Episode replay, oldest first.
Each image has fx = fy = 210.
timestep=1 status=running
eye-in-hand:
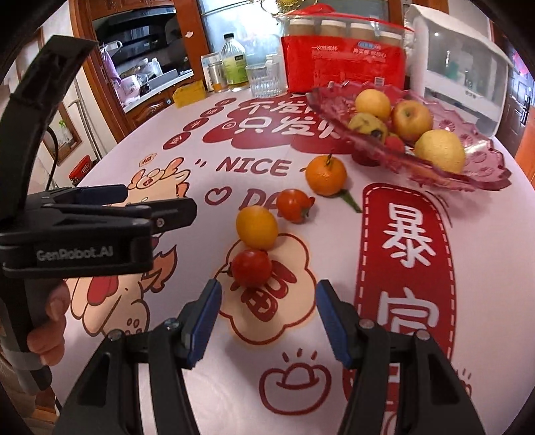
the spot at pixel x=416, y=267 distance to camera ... 134 millimeters
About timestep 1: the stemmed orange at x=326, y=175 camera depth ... 169 millimeters
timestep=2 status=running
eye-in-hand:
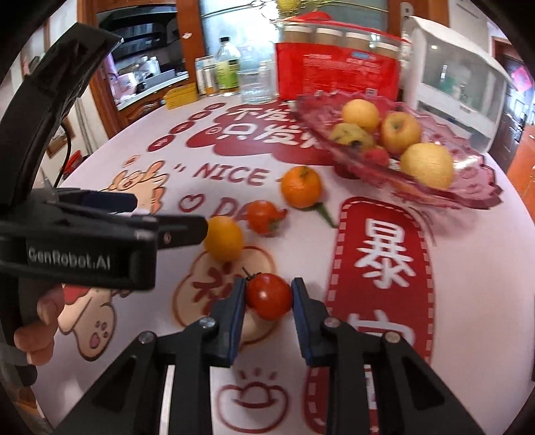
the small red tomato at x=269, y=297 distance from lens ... 100 millimeters
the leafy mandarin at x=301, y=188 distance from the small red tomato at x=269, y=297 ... 99 millimeters
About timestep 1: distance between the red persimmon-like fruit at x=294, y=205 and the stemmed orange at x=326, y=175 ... 41 millimeters
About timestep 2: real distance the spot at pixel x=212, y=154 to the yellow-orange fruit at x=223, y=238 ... 178 millimeters
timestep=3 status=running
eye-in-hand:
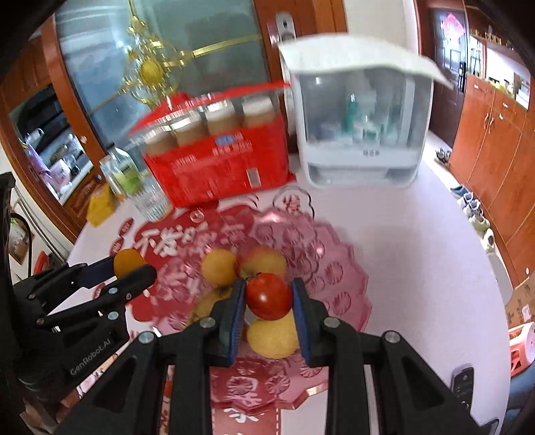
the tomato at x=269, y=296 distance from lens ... 105 millimeters
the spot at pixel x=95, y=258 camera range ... 415 millimeters
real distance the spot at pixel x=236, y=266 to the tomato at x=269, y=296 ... 174 millimeters
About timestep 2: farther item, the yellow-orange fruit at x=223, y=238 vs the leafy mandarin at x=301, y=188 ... the leafy mandarin
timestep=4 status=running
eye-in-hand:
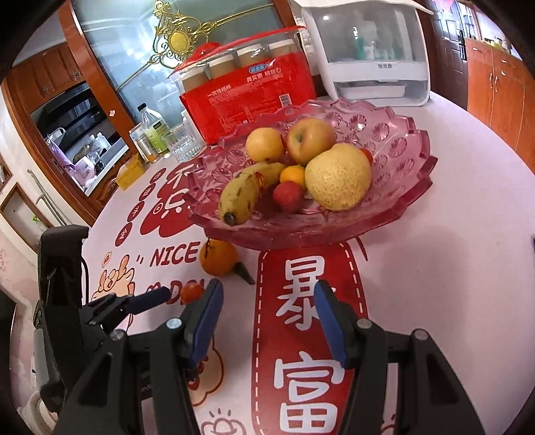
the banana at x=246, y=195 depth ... 177 millimeters
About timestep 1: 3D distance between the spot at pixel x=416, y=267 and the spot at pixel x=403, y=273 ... 15 millimeters
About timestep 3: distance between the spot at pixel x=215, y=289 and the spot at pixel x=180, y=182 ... 244 millimeters
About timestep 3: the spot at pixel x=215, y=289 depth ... 269 millimeters
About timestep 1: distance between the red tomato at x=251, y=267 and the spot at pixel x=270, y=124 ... 269 millimeters
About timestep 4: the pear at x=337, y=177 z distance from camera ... 165 millimeters
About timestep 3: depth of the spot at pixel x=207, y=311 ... 235 millimeters
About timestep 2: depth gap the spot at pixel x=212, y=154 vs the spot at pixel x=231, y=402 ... 178 millimeters
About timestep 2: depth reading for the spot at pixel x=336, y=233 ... 169 millimeters
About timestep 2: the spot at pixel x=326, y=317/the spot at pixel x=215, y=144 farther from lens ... the spot at pixel x=215, y=144
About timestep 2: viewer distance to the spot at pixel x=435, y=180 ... 145 millimeters
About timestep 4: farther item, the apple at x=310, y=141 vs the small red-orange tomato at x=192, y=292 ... the apple
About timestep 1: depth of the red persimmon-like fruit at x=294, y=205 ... 163 millimeters
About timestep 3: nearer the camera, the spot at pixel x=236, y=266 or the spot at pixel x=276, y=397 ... the spot at pixel x=276, y=397
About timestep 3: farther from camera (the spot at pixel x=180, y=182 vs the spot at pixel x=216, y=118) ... the spot at pixel x=180, y=182
